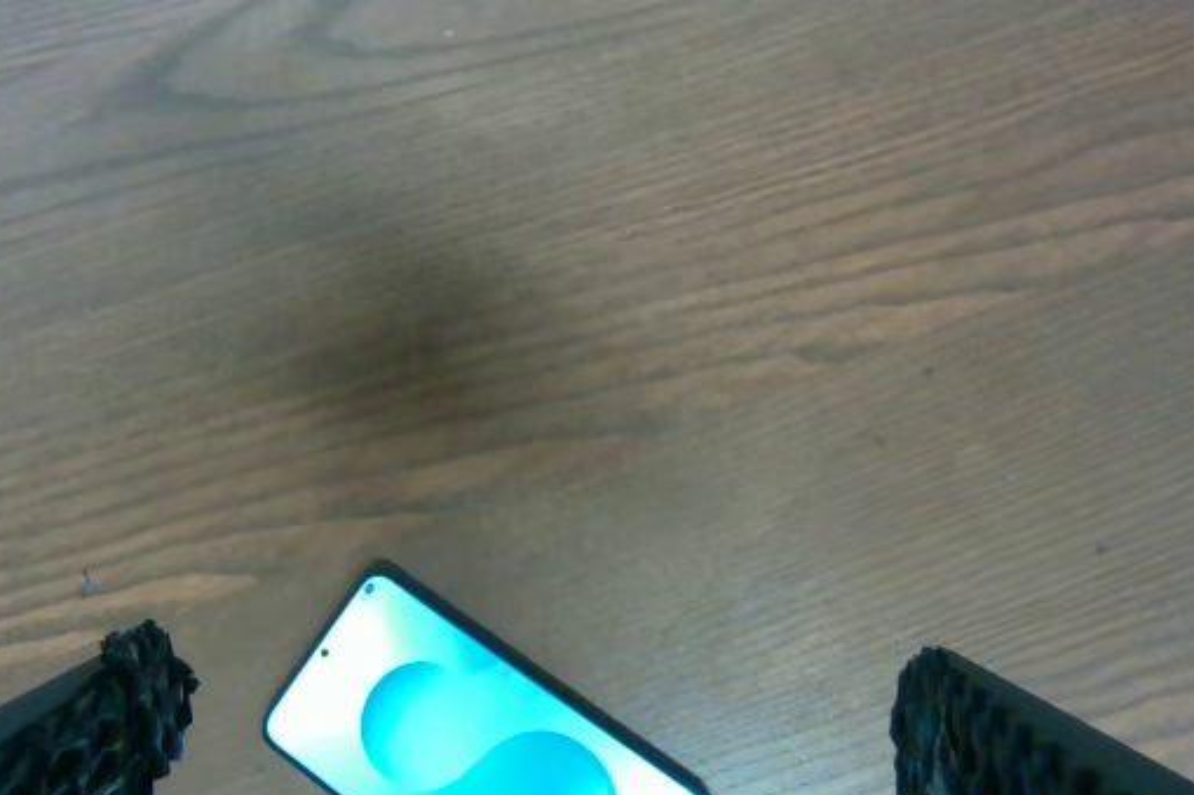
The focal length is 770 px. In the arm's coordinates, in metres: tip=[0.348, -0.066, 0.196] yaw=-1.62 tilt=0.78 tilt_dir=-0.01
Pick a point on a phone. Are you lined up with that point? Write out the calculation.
Phone: at (442, 735)
Where the gripper would land if lowered vertically: (549, 684)
Offset right in the picture ≈ -0.038 m
Offset up in the picture ≈ -0.018 m
Picture right, in the arm's axes = (cos(yaw), sin(yaw)) = (cos(-1.62), sin(-1.62)) = (-0.049, -0.999)
Picture up, in the arm's axes = (-sin(yaw), cos(yaw)) = (0.999, -0.049)
Move = offset right * picture right + offset up * picture up = -0.038 * (-0.049, -0.999) + (-0.018) * (0.999, -0.049) = (-0.016, 0.039) m
Goal = tip + move = (0.348, -0.066) + (-0.016, 0.039) = (0.332, -0.027) m
Length of the move = sqrt((-0.016)^2 + 0.039^2) = 0.042 m
Lined up (within 0.02 m)? 0.042 >= 0.02, so no
